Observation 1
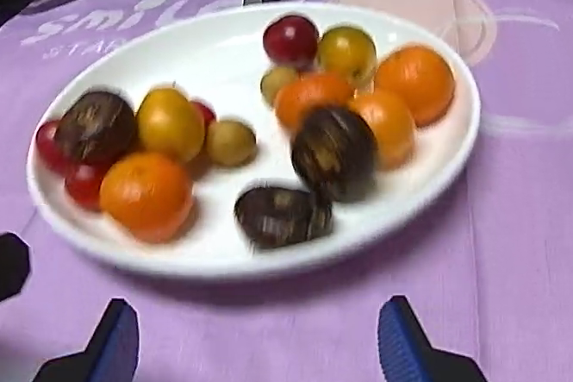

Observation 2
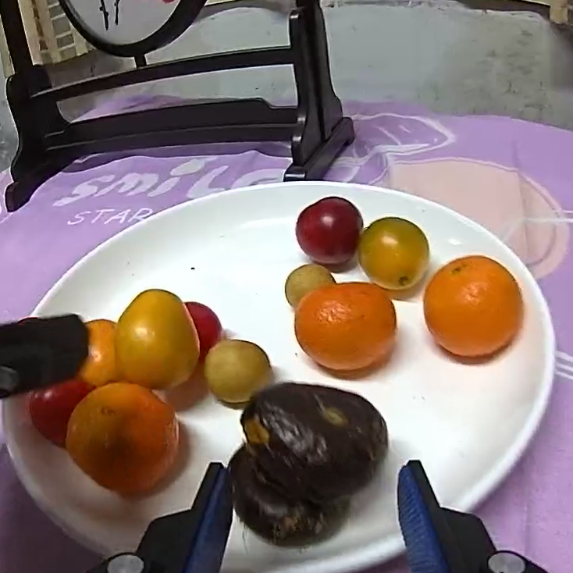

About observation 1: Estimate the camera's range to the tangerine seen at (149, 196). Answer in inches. 9.3
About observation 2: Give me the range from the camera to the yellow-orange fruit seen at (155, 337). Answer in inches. 7.1
